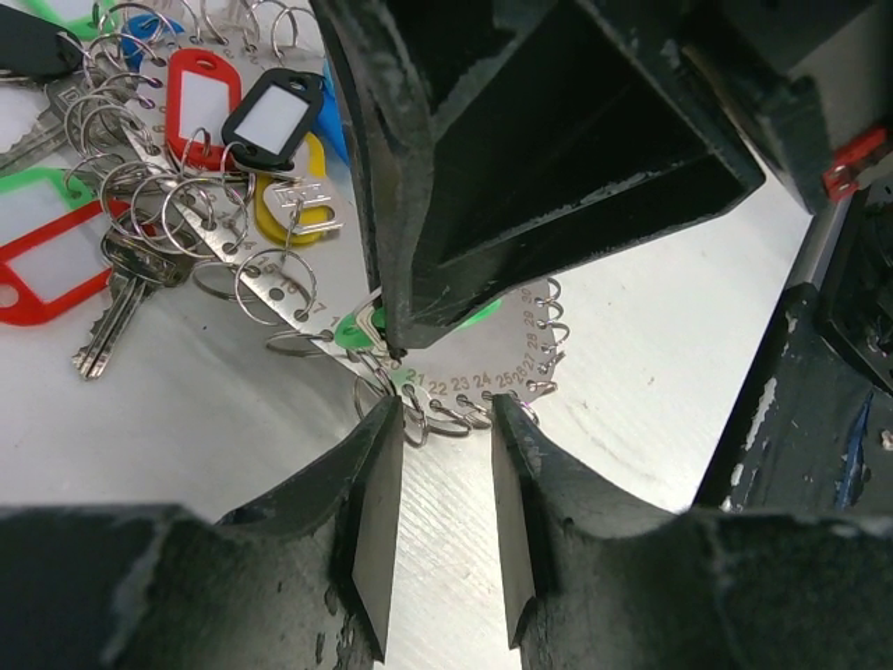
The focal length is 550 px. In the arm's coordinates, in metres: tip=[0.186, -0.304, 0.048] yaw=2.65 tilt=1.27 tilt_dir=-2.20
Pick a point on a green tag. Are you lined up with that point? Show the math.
Green tag: at (81, 27)
Where the gripper would land, going straight down: (446, 404)
Error right in the picture ≈ -0.116 m
Error up in the picture ≈ 0.122 m
Picture right, in the arm's axes = (cos(yaw), sin(yaw)) = (cos(2.65), sin(2.65)) = (-0.882, 0.472)
Picture up, in the arm's axes = (-sin(yaw), cos(yaw)) = (-0.472, -0.882)
Move = error right × picture right + error up × picture up = -0.116 × (-0.882, 0.472) + 0.122 × (-0.472, -0.882) = (0.045, -0.162) m
New position = tip + move = (0.186, -0.304) + (0.045, -0.162) = (0.231, -0.466) m
Distance to move = √(0.045² + (-0.162)²) = 0.168 m
Lined up (within 0.02 m)? 0.168 ≥ 0.02, so no
